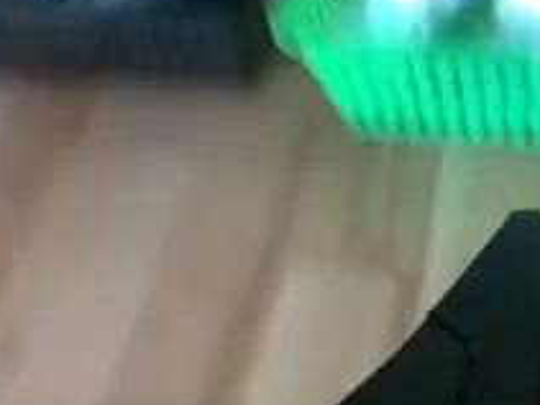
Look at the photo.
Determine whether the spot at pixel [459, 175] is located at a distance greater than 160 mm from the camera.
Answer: yes
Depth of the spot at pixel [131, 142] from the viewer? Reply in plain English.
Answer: Looking through the camera, the spot at pixel [131, 142] is about 312 mm away.
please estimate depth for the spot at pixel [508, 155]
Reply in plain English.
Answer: Seen from the camera, the spot at pixel [508, 155] lies at a depth of 270 mm.
